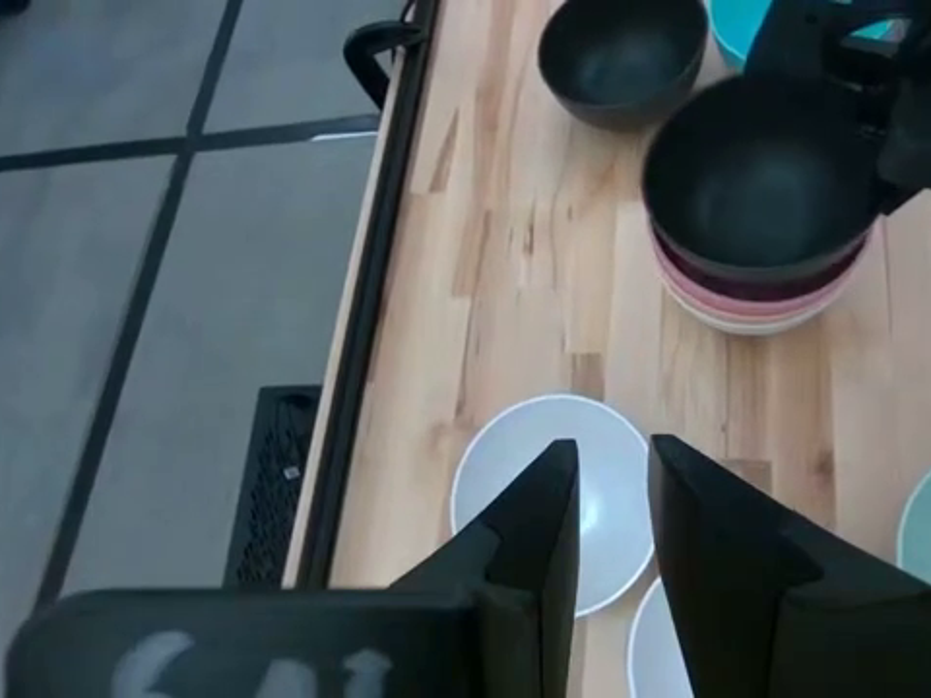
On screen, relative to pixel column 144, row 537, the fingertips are higher.
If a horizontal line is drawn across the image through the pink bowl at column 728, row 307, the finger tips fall below it.
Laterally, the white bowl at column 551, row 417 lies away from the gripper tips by 1.1 centimetres to the left.
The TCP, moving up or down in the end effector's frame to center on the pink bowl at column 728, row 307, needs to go 5.8 centimetres down.
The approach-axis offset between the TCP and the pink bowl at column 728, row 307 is 31.0 centimetres.
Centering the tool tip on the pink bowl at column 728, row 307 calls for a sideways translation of 10.7 centimetres to the right.
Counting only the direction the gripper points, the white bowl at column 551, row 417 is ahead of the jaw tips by 32.4 centimetres.
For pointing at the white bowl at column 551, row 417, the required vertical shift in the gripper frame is down.
